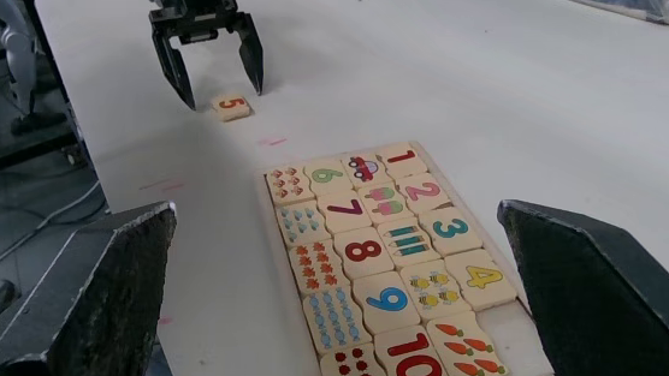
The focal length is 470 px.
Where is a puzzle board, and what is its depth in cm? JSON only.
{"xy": [416, 342], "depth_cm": 22.8}
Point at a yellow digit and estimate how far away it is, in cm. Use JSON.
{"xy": [483, 276], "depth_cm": 25.6}
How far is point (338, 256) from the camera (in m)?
0.27
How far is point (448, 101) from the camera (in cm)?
40.2
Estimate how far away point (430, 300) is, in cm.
24.7
